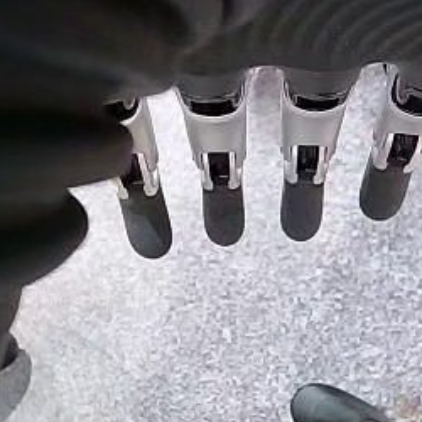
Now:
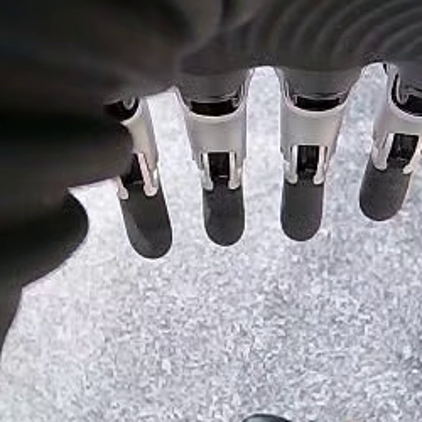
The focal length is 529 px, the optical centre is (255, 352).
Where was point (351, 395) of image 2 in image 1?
[407, 370]
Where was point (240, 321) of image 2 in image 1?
[298, 294]
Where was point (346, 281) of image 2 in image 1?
[407, 256]
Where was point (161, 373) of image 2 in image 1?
[221, 342]
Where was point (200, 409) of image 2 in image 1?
[257, 376]
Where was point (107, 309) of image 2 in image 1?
[172, 280]
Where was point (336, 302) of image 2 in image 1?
[395, 278]
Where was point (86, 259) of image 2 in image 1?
hidden
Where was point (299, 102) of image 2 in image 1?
on the gripper
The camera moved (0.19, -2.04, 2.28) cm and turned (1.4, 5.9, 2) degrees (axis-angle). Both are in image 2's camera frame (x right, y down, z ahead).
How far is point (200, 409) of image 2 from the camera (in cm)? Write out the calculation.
Same point in image 1: (257, 376)
Lens distortion: small
With the camera's turn undone = (257, 376) rotated by (-1.4, -5.9, -2) degrees = (203, 390)
Parallax in y = 390 − 409 = -19 px
Pixels from centre = 390 − 352 = 38 px
Depth = (focal length × move down − pixels from centre × move ahead) / parallax = (529 × (-2.04) − 38 × 2.28) / (-19) = (-1079.16 − 86.64) / (-19) = -1165.8 / (-19) = 61.4 cm
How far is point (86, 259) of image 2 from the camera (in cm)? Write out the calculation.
Same point in image 1: hidden, so can't triangulate
Depth by eye ≈ 67.4 cm
